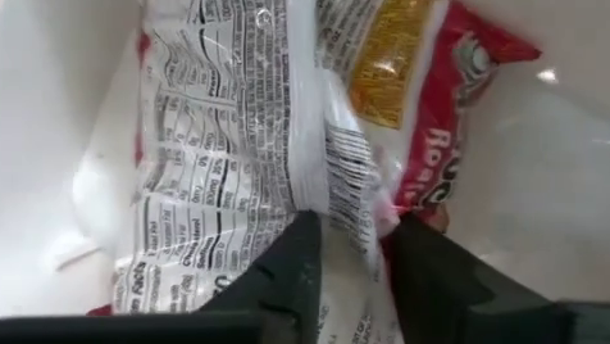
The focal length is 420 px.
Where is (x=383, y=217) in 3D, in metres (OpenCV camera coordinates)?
(0.018, 0.010, 0.096)

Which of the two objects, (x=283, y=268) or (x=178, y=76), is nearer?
(x=283, y=268)

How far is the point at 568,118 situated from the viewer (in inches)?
5.09

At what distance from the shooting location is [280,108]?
0.105m

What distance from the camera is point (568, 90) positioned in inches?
5.01

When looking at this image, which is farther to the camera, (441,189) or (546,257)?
(546,257)

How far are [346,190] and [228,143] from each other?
37 millimetres

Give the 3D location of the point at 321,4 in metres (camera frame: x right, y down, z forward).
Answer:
(0.004, -0.044, 0.107)

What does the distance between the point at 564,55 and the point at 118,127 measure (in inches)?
6.14

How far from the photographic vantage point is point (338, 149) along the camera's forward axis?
0.323 feet

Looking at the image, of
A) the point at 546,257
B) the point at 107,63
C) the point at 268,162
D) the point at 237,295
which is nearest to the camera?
the point at 237,295

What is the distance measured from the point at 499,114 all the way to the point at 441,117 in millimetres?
39

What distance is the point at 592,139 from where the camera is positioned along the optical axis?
0.422 feet

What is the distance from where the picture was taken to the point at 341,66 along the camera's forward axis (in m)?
0.105

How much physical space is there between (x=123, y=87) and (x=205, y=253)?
0.268 ft

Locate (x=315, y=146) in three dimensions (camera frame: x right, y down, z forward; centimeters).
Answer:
(0.3, -0.6, 10.2)

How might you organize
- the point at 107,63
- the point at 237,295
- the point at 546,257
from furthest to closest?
the point at 107,63, the point at 546,257, the point at 237,295

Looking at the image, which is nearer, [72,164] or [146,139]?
[146,139]

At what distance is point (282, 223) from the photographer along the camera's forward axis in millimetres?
110

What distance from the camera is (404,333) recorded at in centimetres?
8.6

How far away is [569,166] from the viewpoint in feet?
0.431

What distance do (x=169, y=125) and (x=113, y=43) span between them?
0.061 meters

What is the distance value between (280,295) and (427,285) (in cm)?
2.7
